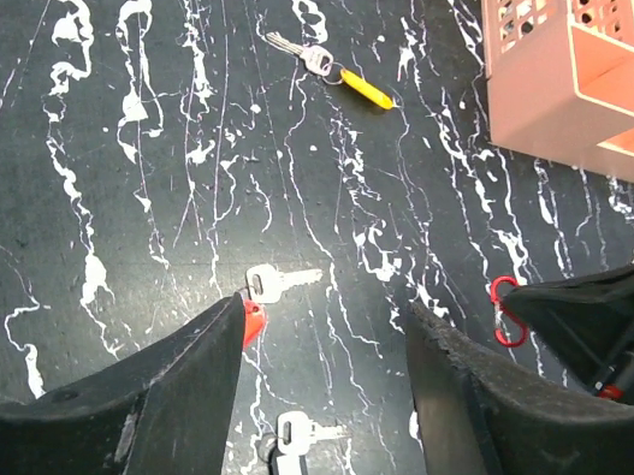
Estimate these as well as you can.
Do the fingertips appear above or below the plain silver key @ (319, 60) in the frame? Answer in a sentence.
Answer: In the frame, the fingertips are below the plain silver key @ (319, 60).
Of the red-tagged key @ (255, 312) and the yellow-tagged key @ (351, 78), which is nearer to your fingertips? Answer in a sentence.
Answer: Among the red-tagged key @ (255, 312) and the yellow-tagged key @ (351, 78), the end effector's fingertips are closer to the red-tagged key.
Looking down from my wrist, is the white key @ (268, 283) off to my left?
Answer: yes
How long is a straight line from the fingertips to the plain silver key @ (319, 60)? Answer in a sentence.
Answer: The plain silver key @ (319, 60) is located 26.5 centimeters from the end effector's fingertips.
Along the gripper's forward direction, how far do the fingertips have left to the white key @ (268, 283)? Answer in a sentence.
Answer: Measured along the approach axis, the fingertips are short of the white key @ (268, 283) by 9.8 centimeters.
